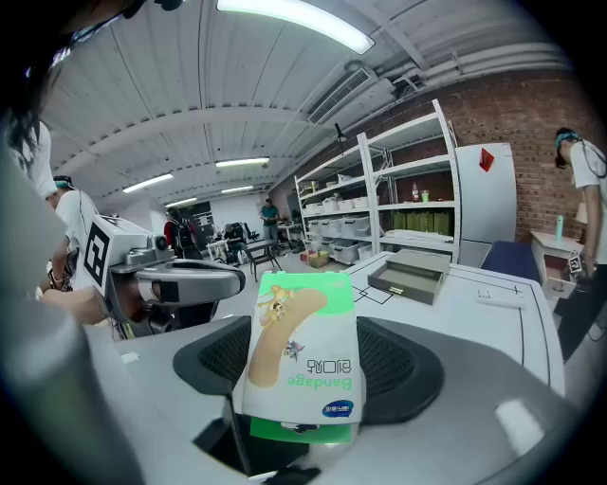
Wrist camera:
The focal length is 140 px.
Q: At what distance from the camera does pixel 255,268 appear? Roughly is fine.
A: 2.6 metres.
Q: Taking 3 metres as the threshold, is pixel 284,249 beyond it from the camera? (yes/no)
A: Yes.
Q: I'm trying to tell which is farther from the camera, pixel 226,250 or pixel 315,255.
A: Pixel 226,250.
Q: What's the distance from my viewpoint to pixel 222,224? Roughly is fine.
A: 5.9 metres.
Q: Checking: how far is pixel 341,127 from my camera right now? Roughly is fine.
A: 2.2 metres.
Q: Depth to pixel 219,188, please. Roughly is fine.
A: 5.1 metres.
